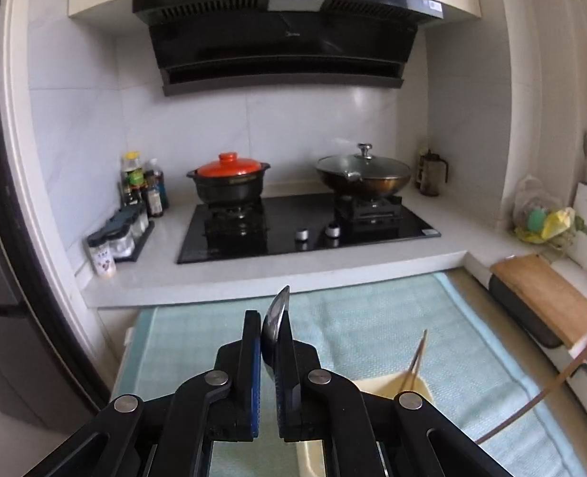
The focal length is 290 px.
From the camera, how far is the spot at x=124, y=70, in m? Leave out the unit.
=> 0.850
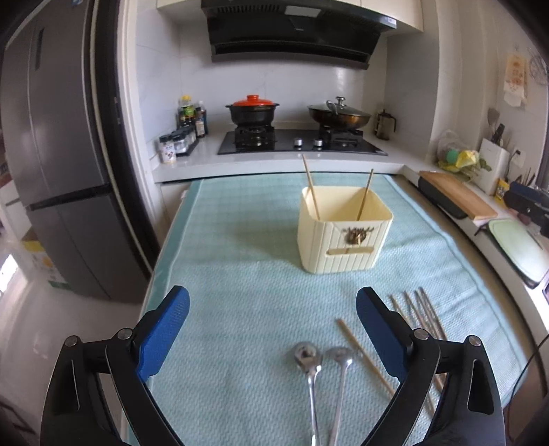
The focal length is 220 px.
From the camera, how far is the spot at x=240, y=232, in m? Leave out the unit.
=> 0.521
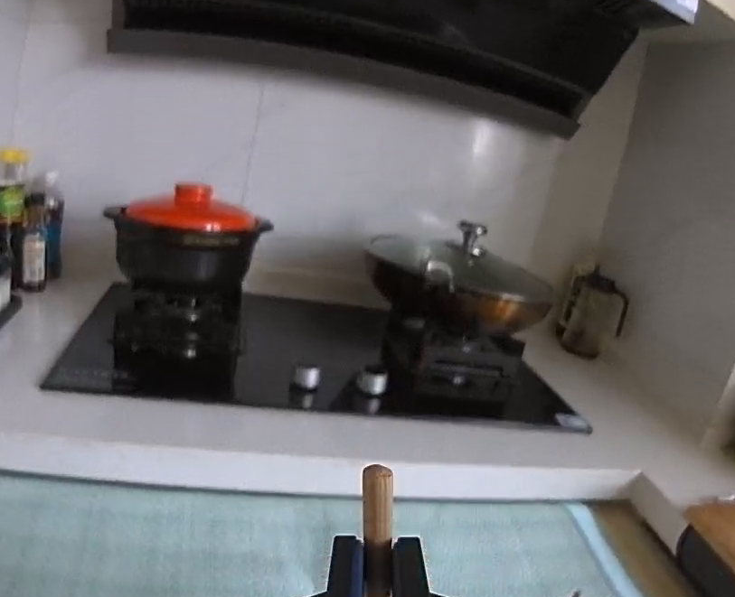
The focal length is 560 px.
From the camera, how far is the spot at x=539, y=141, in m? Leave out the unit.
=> 1.137
